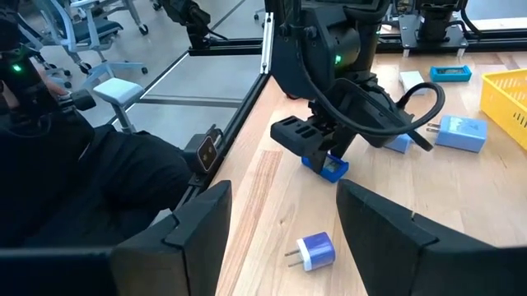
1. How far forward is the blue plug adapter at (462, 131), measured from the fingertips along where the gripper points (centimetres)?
25.9 cm
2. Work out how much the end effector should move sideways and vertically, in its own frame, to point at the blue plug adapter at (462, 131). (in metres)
0.268 m to the right, 0.055 m down
